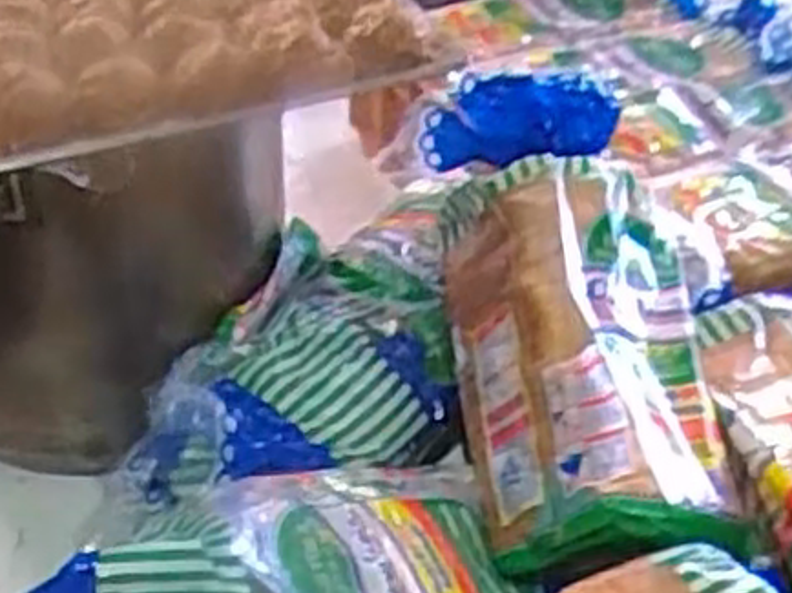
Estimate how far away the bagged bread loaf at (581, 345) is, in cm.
77.7
